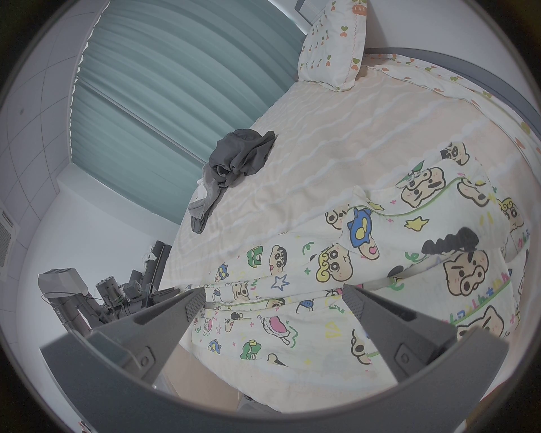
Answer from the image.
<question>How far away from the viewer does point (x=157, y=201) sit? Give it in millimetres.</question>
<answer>I'd say 2059 millimeters.</answer>
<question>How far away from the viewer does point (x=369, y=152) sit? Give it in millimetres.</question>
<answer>I'd say 204 millimeters.</answer>
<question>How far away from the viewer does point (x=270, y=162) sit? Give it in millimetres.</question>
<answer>I'd say 447 millimeters.</answer>
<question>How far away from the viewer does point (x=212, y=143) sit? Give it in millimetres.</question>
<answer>I'd say 1445 millimeters.</answer>
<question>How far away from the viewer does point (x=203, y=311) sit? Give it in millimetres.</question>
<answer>I'd say 303 millimeters.</answer>
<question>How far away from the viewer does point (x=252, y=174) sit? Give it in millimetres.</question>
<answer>I'd say 518 millimeters.</answer>
